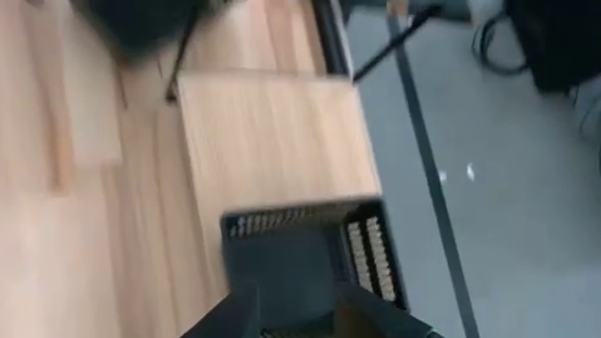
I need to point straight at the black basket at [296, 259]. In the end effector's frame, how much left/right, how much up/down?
right 2.0 centimeters, down 11.2 centimeters
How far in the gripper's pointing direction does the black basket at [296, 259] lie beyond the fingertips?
roughly 25.7 centimeters
